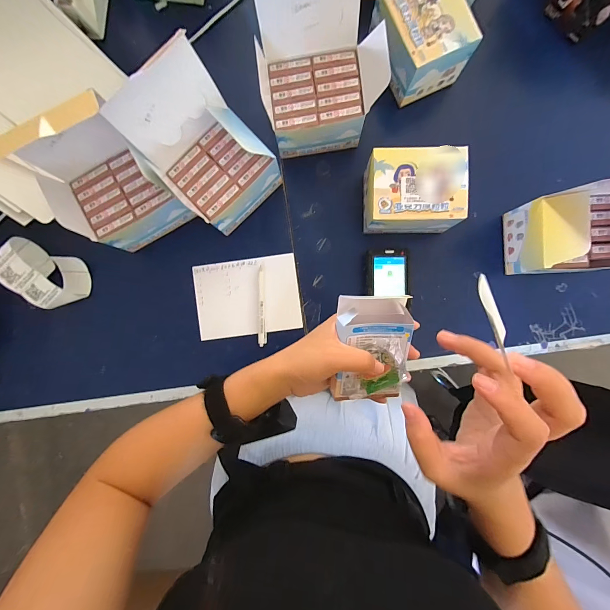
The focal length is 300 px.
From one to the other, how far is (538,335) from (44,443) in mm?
1721

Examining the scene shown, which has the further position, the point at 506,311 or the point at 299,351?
the point at 506,311

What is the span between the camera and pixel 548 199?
0.42 meters

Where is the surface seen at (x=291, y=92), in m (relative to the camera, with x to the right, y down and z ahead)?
(-0.020, -0.315, 0.440)

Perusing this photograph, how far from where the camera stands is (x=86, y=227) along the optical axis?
43.6 centimetres

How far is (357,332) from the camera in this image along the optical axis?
0.26 m

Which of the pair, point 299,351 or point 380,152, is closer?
point 299,351

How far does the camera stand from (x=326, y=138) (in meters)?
0.48

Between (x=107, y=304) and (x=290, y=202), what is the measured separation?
1.250ft

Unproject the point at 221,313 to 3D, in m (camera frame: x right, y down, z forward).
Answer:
(-0.145, 0.014, 0.517)

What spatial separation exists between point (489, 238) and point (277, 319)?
0.40 metres

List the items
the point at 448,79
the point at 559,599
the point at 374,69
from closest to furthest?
the point at 559,599 → the point at 374,69 → the point at 448,79

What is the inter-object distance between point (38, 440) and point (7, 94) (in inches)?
51.35

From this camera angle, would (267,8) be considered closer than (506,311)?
Yes

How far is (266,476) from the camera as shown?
1.097 ft

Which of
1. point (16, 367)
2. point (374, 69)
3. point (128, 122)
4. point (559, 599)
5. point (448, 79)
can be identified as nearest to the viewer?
point (559, 599)

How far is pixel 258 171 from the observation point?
0.44 metres

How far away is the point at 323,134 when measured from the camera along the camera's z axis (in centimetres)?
46.4

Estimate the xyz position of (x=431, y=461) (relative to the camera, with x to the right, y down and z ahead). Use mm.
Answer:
(88, 109, 206)

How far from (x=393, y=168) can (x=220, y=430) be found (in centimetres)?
40.7

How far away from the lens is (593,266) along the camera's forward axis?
42.8cm

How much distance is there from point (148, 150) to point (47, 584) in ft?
1.47

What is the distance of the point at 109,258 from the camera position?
516mm
